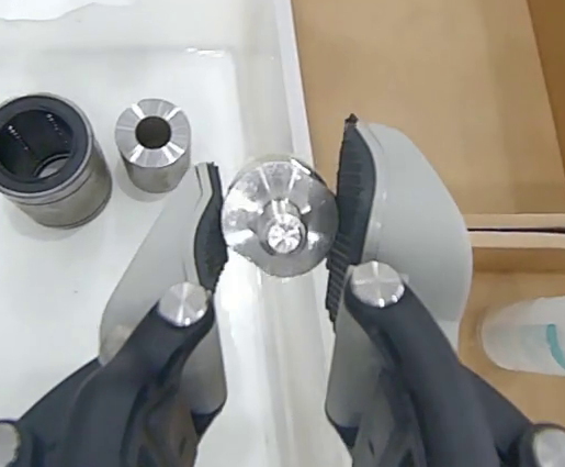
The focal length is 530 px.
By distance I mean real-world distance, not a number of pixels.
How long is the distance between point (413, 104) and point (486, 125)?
5.5cm

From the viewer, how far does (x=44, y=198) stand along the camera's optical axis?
9.54 inches

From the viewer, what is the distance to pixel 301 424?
0.981ft

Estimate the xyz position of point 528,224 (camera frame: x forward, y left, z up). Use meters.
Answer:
(0.274, -0.130, 0.004)

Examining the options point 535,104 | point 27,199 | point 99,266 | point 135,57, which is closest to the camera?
point 27,199

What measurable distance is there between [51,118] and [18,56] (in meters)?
0.096

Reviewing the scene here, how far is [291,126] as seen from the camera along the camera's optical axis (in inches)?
9.20

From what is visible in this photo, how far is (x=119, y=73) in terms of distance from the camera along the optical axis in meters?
0.325

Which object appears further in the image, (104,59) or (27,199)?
(104,59)

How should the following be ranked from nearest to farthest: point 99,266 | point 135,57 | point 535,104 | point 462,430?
point 462,430 → point 99,266 → point 135,57 → point 535,104

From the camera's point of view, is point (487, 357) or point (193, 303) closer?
point (193, 303)

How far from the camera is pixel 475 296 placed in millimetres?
333

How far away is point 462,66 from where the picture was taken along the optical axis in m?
0.363

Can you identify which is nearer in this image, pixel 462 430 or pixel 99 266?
pixel 462 430

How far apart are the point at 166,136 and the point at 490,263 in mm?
202

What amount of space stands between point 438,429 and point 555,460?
0.017m

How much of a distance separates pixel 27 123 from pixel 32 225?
0.229 ft

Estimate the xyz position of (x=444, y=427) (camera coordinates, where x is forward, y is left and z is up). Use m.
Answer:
(0.071, -0.021, -0.026)

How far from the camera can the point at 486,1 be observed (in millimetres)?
377

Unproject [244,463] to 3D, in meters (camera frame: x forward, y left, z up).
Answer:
(0.299, 0.021, -0.123)

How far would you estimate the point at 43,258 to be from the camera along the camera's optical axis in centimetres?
30.0

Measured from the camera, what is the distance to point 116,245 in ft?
1.010

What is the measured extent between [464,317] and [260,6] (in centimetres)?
22.2
